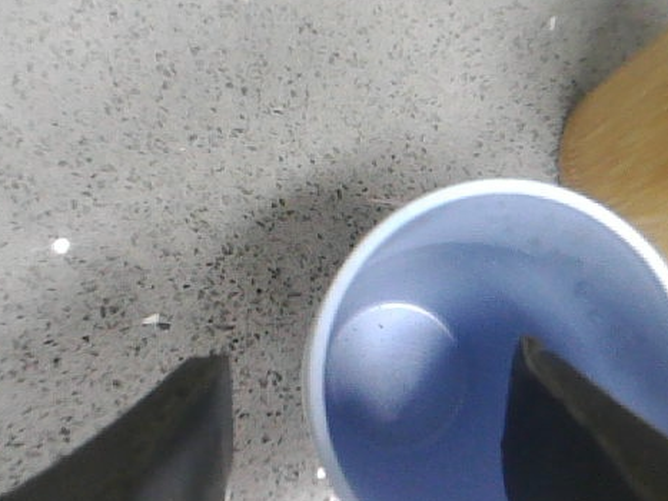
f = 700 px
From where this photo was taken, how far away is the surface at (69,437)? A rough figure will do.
approx. 22cm
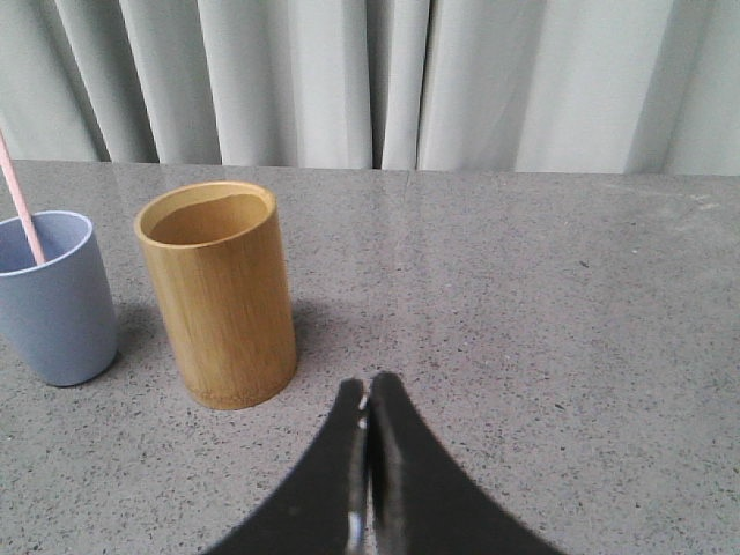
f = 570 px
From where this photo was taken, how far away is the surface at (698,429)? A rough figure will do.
approx. 35cm
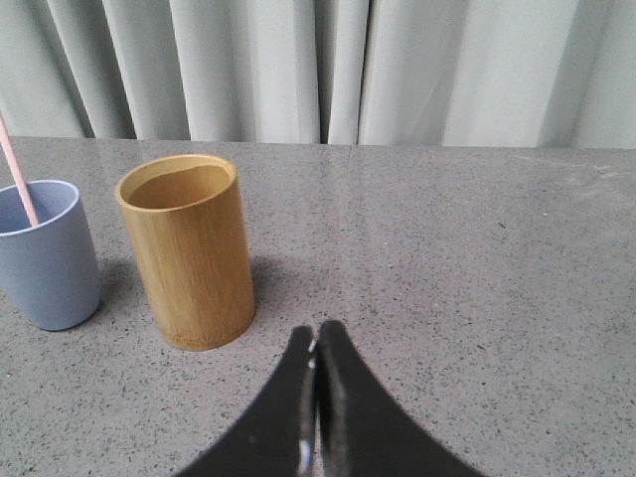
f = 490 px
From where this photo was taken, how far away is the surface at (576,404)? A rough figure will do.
approx. 33cm
